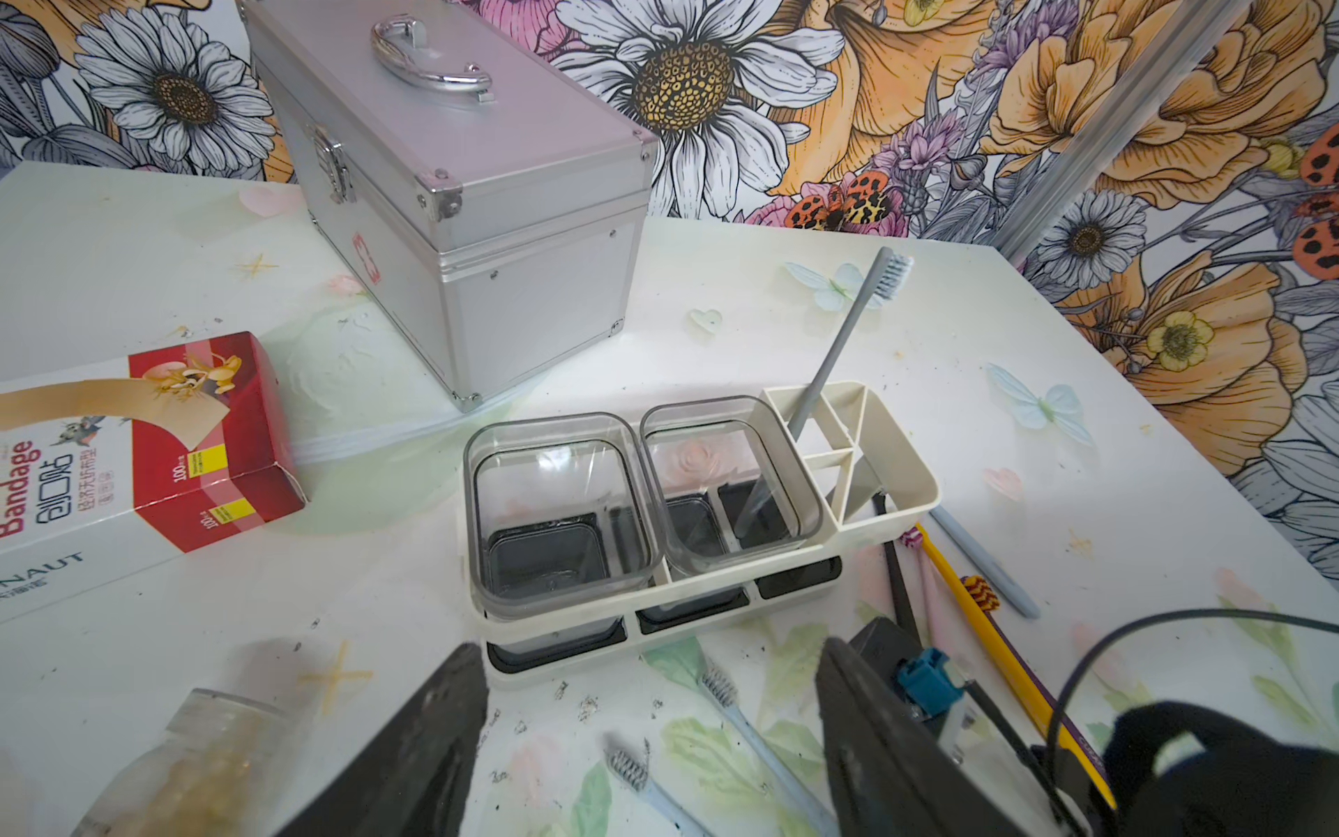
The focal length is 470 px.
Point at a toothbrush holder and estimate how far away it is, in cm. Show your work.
Position in the image: (725, 602)
Endpoints: (665, 405), (725, 622)
Size in the image = sqrt((725 - 665)^2 + (622 - 405)^2) = 225 px
Real size: about 12.8 cm
Depth = focal length * real size / size in the image = 470 * 12.8 / 225 = 26.7 cm
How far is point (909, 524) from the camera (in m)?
0.23
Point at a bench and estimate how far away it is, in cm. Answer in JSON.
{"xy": [363, 565], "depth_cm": 26.8}
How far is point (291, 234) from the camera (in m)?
0.42
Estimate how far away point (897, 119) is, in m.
0.56
